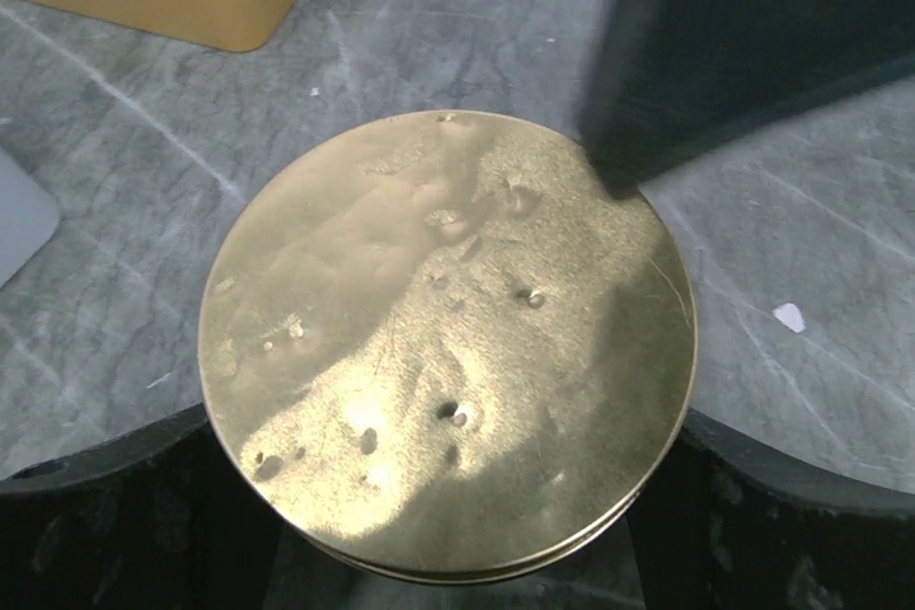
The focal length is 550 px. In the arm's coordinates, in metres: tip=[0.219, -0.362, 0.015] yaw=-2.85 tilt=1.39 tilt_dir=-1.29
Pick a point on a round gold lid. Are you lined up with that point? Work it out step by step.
Round gold lid: at (447, 343)
Spot straight below the gripper: (460, 372)
Error right in the image ≈ -0.002 m
Error up in the image ≈ -0.020 m (measured in the arm's xy plane; from this camera angle, the point appears above the landing spot)
Image right, in the arm's axes = (cos(yaw), sin(yaw)) = (cos(-2.85), sin(-2.85)) = (-0.958, -0.287)
Image up, in the arm's axes = (-sin(yaw), cos(yaw)) = (0.287, -0.958)
Move = error right × image right + error up × image up = -0.002 × (-0.958, -0.287) + (-0.020) × (0.287, -0.958) = (-0.004, 0.020) m
Target = tip + move = (0.219, -0.362) + (-0.004, 0.020) = (0.215, -0.342) m
Length of the move = √((-0.004)² + 0.020²) = 0.02040 m
Lined up (within 0.02 m)? 0.02040 ≥ 0.02, so no
